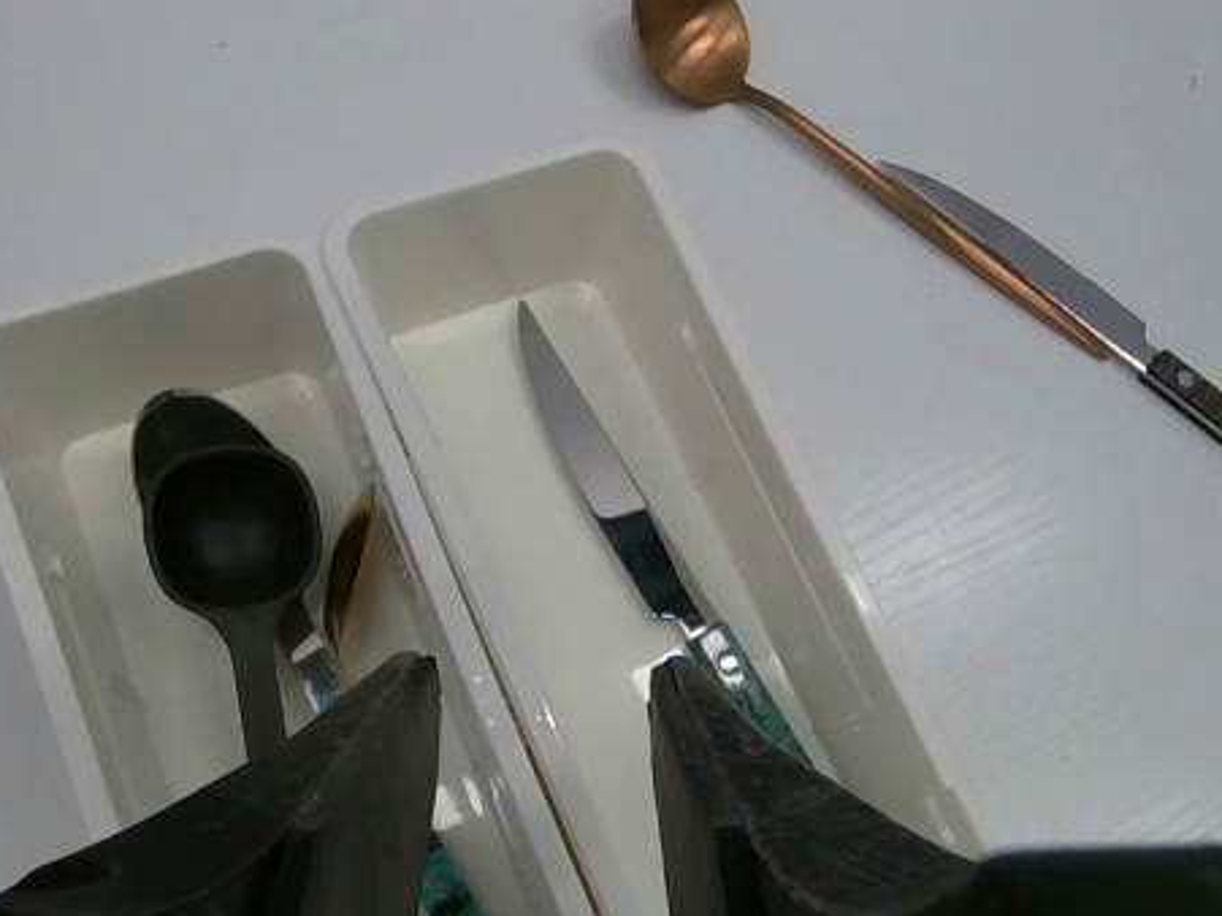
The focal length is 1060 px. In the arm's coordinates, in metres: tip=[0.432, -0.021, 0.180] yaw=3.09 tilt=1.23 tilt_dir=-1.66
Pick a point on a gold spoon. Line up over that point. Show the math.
Gold spoon: pixel (689, 17)
Where the gripper would land: (509, 772)
Error right in the image ≈ 0.059 m
Error up in the image ≈ 0.262 m
Image right, in the arm's axes = (cos(yaw), sin(yaw)) = (cos(3.09), sin(3.09)) = (-0.999, 0.052)
Image up, in the arm's axes = (-sin(yaw), cos(yaw)) = (-0.052, -0.999)
Move = error right × image right + error up × image up = 0.059 × (-0.999, 0.052) + 0.262 × (-0.052, -0.999) = (-0.073, -0.259) m
Target = tip + move = (0.432, -0.021) + (-0.073, -0.259) = (0.359, -0.280) m
Length of the move = √((-0.073)² + (-0.259)²) = 0.269 m
Already lined up (within 0.02 m)? 0.269 ≥ 0.02, so no
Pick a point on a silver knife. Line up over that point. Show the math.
Silver knife: pixel (1055, 280)
Where the gripper would land: (509, 772)
Error right in the image ≈ 0.195 m
Error up in the image ≈ 0.184 m
Image right, in the arm's axes = (cos(yaw), sin(yaw)) = (cos(3.09), sin(3.09)) = (-0.999, 0.052)
Image up, in the arm's axes = (-sin(yaw), cos(yaw)) = (-0.052, -0.999)
Move = error right × image right + error up × image up = 0.195 × (-0.999, 0.052) + 0.184 × (-0.052, -0.999) = (-0.204, -0.174) m
Target = tip + move = (0.432, -0.021) + (-0.204, -0.174) = (0.228, -0.195) m
Length of the move = √((-0.204)² + (-0.174)²) = 0.268 m
Already lined up (within 0.02 m)? 0.268 ≥ 0.02, so no
